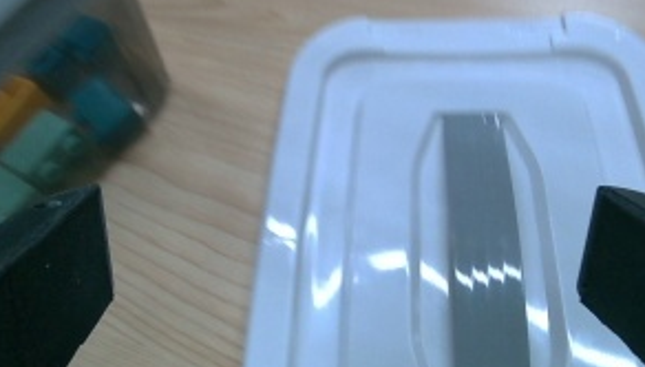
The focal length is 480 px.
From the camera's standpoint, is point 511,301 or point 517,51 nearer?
point 511,301

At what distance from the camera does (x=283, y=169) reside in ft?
0.69

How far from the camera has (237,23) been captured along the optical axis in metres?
0.27

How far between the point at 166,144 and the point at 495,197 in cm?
15.4

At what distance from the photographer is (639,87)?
21.6 centimetres

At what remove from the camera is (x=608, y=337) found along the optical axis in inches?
6.91

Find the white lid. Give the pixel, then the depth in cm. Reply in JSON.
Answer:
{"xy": [356, 127], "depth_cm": 22.3}

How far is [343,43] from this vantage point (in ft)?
0.78

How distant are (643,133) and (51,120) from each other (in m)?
0.24

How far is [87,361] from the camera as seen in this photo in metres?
0.19

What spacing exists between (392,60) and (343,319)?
0.415 feet

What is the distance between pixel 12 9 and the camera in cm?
11.4

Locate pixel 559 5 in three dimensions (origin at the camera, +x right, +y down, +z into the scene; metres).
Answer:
(0.123, -0.093, 0.251)

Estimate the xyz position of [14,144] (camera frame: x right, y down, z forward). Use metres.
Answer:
(-0.112, -0.014, 0.169)

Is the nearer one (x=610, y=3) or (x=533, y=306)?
(x=533, y=306)

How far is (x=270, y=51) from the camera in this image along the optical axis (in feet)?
0.84

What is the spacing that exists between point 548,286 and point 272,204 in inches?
4.42

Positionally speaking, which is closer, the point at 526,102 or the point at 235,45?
the point at 526,102
